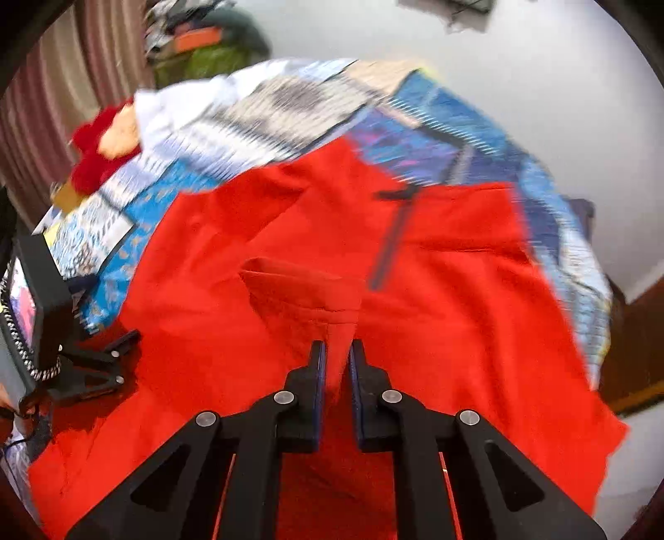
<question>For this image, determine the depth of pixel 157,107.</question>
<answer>0.345 metres</answer>
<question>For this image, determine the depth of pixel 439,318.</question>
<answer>0.183 metres</answer>
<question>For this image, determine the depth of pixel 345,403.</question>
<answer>0.141 metres</answer>
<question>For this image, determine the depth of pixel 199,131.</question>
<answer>0.339 metres</answer>
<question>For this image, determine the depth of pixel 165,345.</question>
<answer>0.202 metres</answer>
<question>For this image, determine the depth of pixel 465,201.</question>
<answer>0.195 metres</answer>
